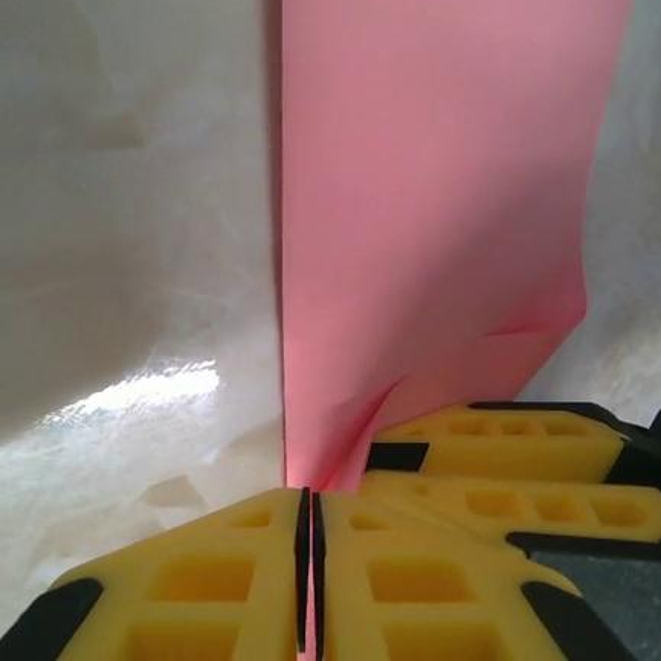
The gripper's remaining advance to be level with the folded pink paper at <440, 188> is 5.7 centimeters.
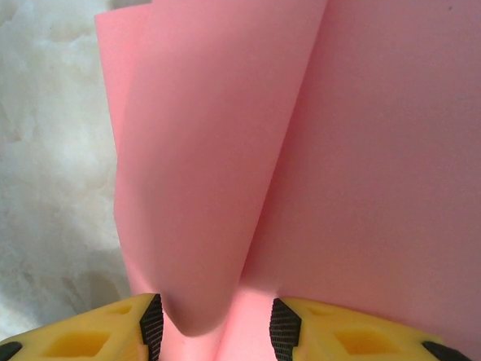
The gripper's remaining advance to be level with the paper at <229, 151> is 1.0 centimeters.
